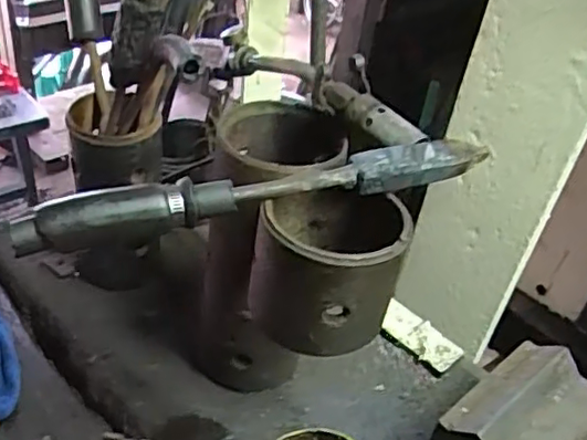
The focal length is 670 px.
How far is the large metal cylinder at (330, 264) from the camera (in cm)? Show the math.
Edges: (330, 189), (330, 356)
Physical size across the view: about 10.3 cm
Size in pixels = 356 - 189 = 167 px
Distance from the camera = focal length * physical size / size in pixels = 670 * 10.3 / 167 = 41.3 cm
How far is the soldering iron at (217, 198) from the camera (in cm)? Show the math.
Edges: (8, 231), (485, 159)
Physical size across the view: about 28.1 cm
Size in pixels = sqrt((485 - 8)^2 + (231 - 159)^2) = 482 px
Distance from the camera = focal length * physical size / size in pixels = 670 * 28.1 / 482 = 39.1 cm
